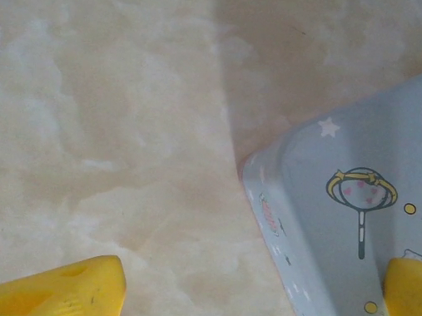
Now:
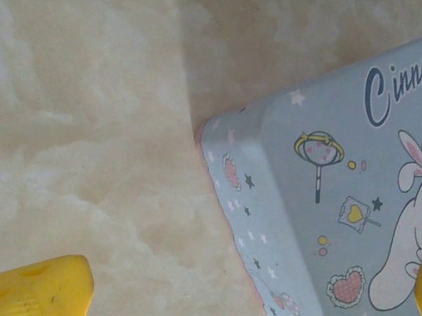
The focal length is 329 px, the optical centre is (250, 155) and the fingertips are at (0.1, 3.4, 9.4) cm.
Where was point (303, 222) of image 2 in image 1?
[343, 285]
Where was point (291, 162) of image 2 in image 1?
[324, 207]
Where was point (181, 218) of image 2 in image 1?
[224, 266]
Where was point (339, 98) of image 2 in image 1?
[387, 125]
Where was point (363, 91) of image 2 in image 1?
out of view
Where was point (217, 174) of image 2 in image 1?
[259, 215]
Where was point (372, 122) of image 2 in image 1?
out of view
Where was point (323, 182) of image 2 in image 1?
[368, 232]
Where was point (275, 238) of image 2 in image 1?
[313, 296]
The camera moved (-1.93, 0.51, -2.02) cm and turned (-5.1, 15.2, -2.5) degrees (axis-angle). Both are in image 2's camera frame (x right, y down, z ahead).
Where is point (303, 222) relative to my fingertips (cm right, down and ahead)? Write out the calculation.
In image 1: (343, 285)
Lens distortion: small
Without the rotation = (343, 285) rotated by (5.1, -15.2, 2.5) degrees = (247, 250)
Parallax in x = 247 - 303 = -56 px
Pixels from centre = 247 - 250 = -3 px
Depth = (focal length * move right - pixels from centre * move ahead) / parallax = (329 * (-1.93) - (-3) * (-2.02)) / (-56) = (-634.97 - 6.06) / (-56) = -641.03 / (-56) = 11.4 cm
Right of the camera = (x - centre x) * depth / focal length = (303 - 250) * 11.4 / 329 = 1.8 cm
Down from the camera = (y - centre y) * depth / focal length = (222 - 155) * 11.4 / 329 = 2.3 cm
Offset = (right, down, depth) - fingertips = (1.8, 2.3, 11.4) - (0.1, 3.4, 9.4) = (1.7, -1.1, 2.0) cm
Is that point where the fingertips would close? no
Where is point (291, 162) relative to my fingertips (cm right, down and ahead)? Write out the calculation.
In image 1: (324, 207)
Lens distortion: small
Without the rotation = (324, 207) rotated by (5.1, -15.2, 2.5) degrees = (234, 178)
Parallax in x = 234 - 291 = -57 px
Pixels from centre = 234 - 250 = -16 px
Depth = (focal length * move right - pixels from centre * move ahead) / parallax = (329 * (-1.93) - (-16) * (-2.02)) / (-57) = (-634.97 - 32.32) / (-57) = -667.29 / (-57) = 11.7 cm
Right of the camera = (x - centre x) * depth / focal length = (291 - 250) * 11.7 / 329 = 1.5 cm
Down from the camera = (y - centre y) * depth / focal length = (162 - 155) * 11.7 / 329 = 0.2 cm
Offset = (right, down, depth) - fingertips = (1.5, 0.2, 11.7) - (0.1, 3.4, 9.4) = (1.4, -3.2, 2.3) cm
Is that point where the fingertips would close? no
